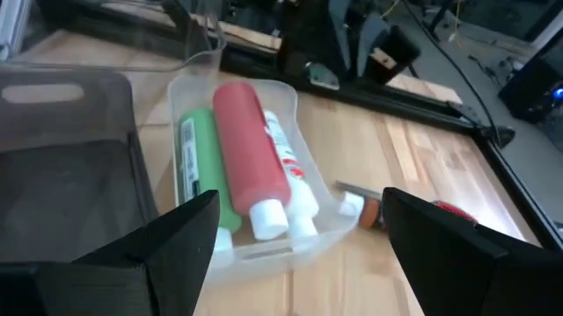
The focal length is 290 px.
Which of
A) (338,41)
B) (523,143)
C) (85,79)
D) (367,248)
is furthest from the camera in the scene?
(523,143)

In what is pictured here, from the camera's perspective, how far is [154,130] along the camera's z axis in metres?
0.34

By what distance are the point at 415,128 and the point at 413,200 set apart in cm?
46.1

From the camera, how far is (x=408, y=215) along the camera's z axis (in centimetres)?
8.7

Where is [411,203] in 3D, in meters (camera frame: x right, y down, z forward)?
(0.041, 0.014, 0.090)

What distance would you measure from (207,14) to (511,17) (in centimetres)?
527.1

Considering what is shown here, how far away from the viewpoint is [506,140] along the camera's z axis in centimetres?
51.9

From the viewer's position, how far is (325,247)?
28.7cm

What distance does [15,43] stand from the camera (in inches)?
14.08

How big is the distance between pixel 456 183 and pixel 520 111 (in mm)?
3353

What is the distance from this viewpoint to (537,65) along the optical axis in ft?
9.30

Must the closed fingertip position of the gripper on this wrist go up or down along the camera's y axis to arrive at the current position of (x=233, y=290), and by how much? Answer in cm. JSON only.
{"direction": "down", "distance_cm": 9.4}

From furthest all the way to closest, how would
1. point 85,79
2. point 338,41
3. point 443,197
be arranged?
point 443,197
point 85,79
point 338,41

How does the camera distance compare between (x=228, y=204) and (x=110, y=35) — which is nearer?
(x=228, y=204)

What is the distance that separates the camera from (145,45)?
1.440 feet

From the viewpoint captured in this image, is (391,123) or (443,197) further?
(391,123)

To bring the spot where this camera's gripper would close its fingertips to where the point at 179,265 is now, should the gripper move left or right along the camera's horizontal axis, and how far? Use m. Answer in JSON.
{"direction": "left", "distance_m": 0.037}

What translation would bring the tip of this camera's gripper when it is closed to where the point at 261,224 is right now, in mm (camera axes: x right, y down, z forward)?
(-26, 32, 108)

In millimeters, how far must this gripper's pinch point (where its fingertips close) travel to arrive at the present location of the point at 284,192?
121

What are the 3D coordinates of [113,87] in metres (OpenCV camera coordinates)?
(-0.161, -0.067, 0.269)

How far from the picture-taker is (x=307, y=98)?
0.47m

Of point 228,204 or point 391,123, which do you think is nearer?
point 228,204

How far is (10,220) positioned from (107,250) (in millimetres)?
249

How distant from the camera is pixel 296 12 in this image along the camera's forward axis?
25.1 centimetres

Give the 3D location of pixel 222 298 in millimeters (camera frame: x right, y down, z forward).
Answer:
(-49, 116, 233)

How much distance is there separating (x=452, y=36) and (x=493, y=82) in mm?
1168

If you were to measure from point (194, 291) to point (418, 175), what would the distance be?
40.0 centimetres
